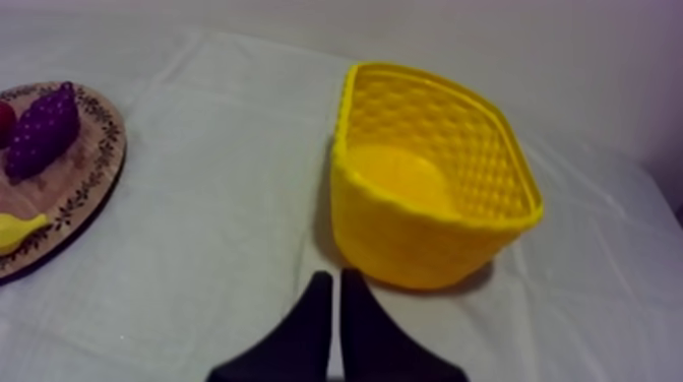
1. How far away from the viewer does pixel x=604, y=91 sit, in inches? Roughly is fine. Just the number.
25
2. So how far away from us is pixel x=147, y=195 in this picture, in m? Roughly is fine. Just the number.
0.33
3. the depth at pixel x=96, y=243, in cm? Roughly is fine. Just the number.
28
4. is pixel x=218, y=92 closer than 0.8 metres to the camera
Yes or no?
yes
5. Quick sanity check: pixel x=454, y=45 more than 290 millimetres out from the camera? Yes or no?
yes
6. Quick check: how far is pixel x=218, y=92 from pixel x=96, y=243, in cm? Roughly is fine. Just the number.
26
